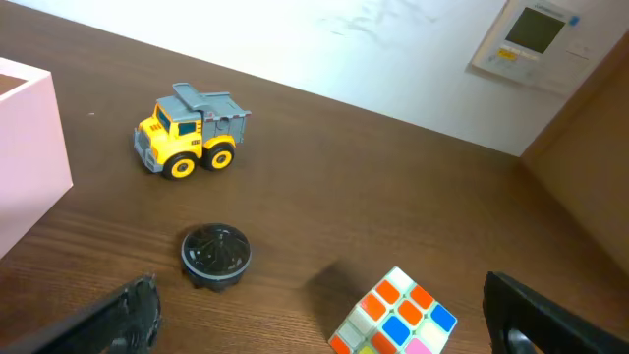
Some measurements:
First claim: the yellow dump truck is closer to the camera than the colour cube @ (398, 323). Second claim: the colour cube @ (398, 323) is closer to the camera than the yellow dump truck. Which should be accepted, the first claim or the second claim?
A: the second claim
B: the first claim
A
If the wrist rolled 180 degrees so the camera is upside down, would the yellow dump truck show up to the right or left of the colour cube @ (398, 323)?
A: right
B: left
A
With a gradient filter shading the upper part of the frame, which of the colour cube @ (398, 323) or the yellow dump truck receives heavier shading?
A: the yellow dump truck
B: the colour cube
A
If the gripper drifted off the colour cube @ (398, 323) and ended up over the yellow dump truck, which way did it drift, right or left?
A: left
B: right
A
